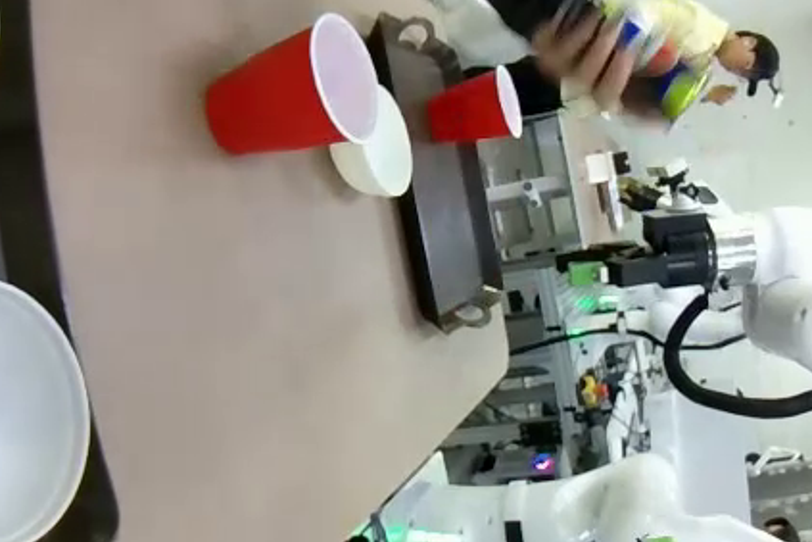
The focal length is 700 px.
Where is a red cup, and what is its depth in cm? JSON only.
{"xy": [306, 93], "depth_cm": 44.6}
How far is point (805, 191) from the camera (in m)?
4.236
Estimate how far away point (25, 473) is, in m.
0.296
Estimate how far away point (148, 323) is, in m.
0.439
